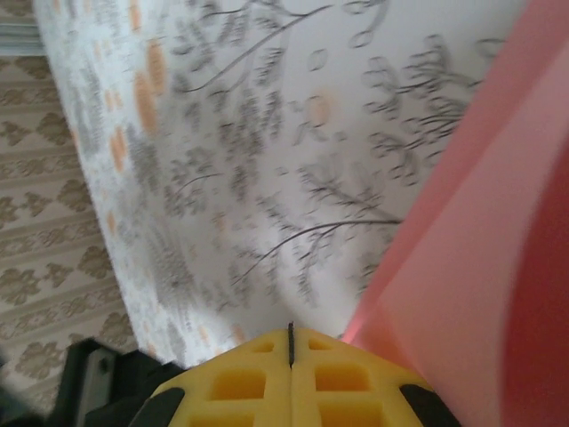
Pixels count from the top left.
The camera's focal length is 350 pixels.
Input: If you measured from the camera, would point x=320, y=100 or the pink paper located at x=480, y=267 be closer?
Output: The pink paper located at x=480, y=267.
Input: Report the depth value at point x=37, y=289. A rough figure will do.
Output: 25 inches.
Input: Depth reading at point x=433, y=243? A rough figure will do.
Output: 3 inches.
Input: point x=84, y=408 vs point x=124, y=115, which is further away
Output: Point x=124, y=115.
